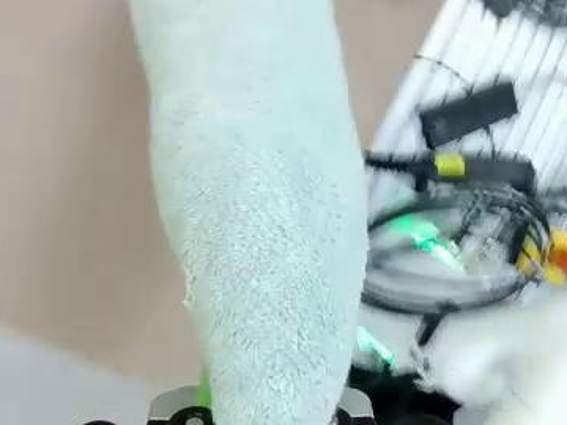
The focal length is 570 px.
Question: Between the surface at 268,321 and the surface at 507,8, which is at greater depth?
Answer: The surface at 507,8 is the more distant one.

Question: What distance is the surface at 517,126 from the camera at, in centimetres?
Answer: I'd say 75.6 centimeters.

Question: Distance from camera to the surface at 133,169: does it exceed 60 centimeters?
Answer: no

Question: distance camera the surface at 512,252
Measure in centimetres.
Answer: That's 77.4 centimeters.

